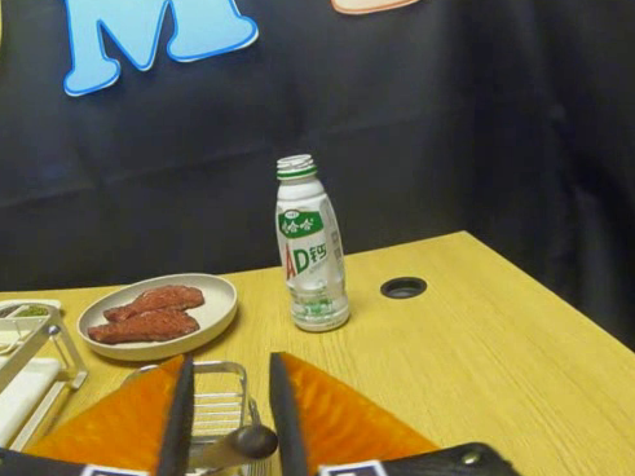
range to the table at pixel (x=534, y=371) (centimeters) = 30
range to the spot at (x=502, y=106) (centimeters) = 63
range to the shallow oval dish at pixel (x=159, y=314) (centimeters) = 48
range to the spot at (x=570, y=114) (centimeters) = 61
